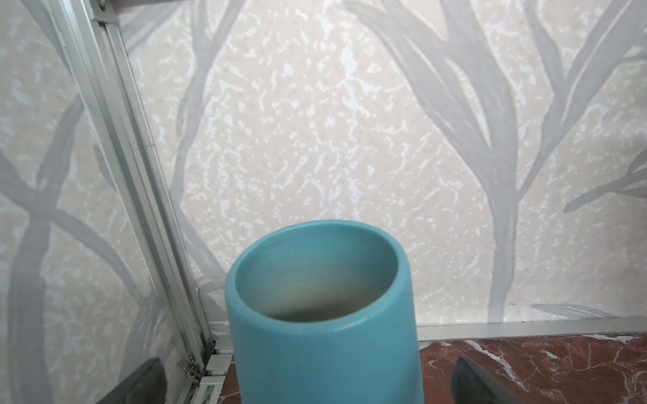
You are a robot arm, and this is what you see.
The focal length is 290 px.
Tell me the distance between the camera and the teal vase near <326, 376>. (in centimetres)

8.7 cm

Give the depth of the surface at <507, 138> relative to the camera. (in centimetres)

30.5 cm

Is the surface at <219, 68> more remote from the camera than the surface at <292, 233>?

yes

40 cm: is the surface at <484, 18> farther than that from the camera?

no

which is deeper the surface at <1, 105> or the surface at <480, 260>

the surface at <480, 260>

So how far away from us is the surface at <531, 261> in this picture? (in centimetres)

35.3 cm

